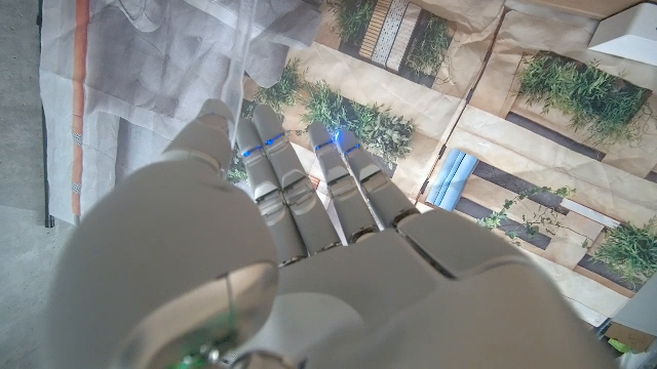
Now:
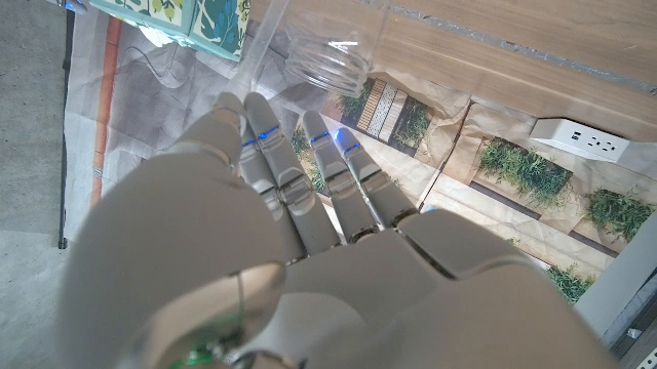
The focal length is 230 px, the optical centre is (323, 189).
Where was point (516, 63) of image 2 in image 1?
out of view
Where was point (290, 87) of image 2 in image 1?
[278, 18]
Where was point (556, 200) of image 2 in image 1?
[628, 131]
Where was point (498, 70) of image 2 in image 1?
out of view
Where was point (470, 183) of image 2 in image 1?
[507, 116]
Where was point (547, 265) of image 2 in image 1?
[615, 222]
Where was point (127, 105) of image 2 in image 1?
[103, 58]
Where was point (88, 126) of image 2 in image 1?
[65, 86]
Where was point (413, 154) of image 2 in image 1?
[430, 84]
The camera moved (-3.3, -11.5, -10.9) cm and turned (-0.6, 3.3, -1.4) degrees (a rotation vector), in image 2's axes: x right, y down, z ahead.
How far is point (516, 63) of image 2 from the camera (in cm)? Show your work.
Match in image 1: out of view, so can't triangulate
Depth by eye: about 33.6 cm
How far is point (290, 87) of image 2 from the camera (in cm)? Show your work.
Match in image 1: (278, 18)
Lens distortion: small, but non-square pixels can throw off triangulation
Depth by eye: about 63.3 cm
